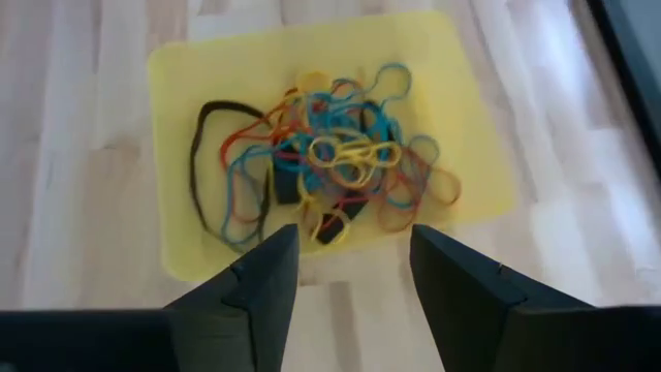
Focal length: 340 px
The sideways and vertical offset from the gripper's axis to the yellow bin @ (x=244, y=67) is 9.5 centimeters left and 4.8 centimeters up.
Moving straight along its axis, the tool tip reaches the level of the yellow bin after 25.7 centimeters.
